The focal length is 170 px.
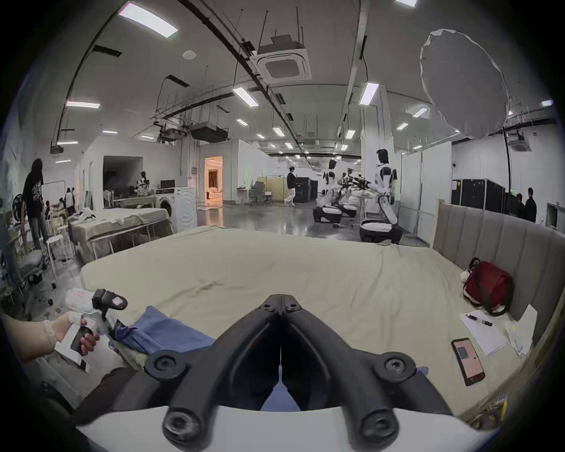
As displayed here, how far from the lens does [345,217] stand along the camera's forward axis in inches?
184.39

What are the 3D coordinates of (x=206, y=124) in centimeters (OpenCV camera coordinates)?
(-301.4, -402.6, 537.7)

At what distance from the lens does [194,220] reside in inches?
115.04

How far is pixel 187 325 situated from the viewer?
0.340 meters

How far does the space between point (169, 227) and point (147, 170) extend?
5.992m

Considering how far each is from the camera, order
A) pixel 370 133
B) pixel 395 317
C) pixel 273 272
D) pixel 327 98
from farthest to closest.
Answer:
pixel 327 98 → pixel 370 133 → pixel 273 272 → pixel 395 317

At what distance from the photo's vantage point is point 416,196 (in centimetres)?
270.9

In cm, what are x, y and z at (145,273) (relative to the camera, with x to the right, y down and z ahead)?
(-59.9, 20.5, 55.0)

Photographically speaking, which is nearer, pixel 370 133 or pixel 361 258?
pixel 361 258

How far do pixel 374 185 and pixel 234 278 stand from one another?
2.331 m

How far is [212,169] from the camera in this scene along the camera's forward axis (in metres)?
7.542

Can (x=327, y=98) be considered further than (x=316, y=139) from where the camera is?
No

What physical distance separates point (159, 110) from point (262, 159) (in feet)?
18.486

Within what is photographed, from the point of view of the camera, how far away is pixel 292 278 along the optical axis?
0.630m

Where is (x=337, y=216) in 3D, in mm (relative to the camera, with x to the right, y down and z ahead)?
(1284, -232, 3774)

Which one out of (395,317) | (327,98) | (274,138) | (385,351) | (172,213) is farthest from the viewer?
(274,138)

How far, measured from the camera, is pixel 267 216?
194.21 inches

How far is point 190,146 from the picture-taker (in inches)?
263.51

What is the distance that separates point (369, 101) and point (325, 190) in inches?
113.67

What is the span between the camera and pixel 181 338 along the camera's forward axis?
29.7 centimetres

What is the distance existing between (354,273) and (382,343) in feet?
1.264

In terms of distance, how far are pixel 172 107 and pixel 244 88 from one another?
3641 mm

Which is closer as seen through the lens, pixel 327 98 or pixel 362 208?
pixel 362 208
